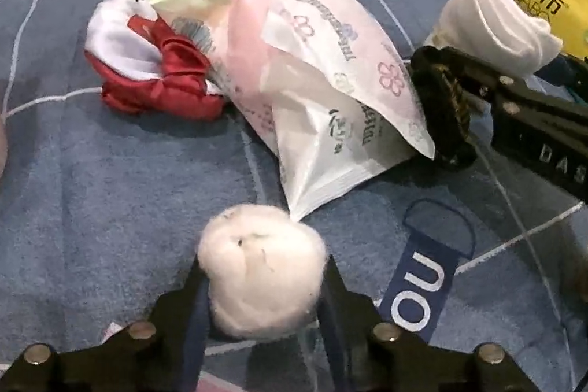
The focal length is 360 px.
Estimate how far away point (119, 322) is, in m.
0.11
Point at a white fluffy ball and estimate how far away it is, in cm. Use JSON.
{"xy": [262, 261], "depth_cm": 10.1}
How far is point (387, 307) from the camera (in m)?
0.13
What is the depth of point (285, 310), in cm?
10.1
